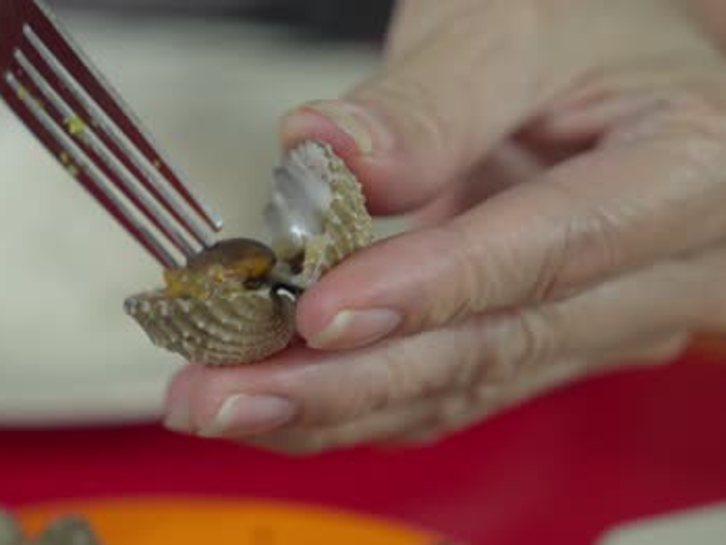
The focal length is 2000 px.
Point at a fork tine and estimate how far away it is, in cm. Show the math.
Location: (106, 160)
Opposite edges: (15, 56), (196, 251)
Size in pixels = sqrt((196 - 15)^2 + (251 - 56)^2) = 266 px
Actual size: about 4.0 cm
Depth = focal length * actual size / size in pixels = 2000 * 4.0 / 266 = 30.1 cm
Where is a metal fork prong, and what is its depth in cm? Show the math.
Location: (115, 139)
Opposite edges: (23, 27), (210, 243)
Size in pixels = sqrt((210 - 23)^2 + (243 - 27)^2) = 286 px
Actual size: about 4.2 cm
Depth = focal length * actual size / size in pixels = 2000 * 4.2 / 286 = 29.4 cm
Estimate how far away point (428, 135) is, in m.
0.311
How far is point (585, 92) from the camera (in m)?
0.346
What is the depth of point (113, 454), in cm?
40.9
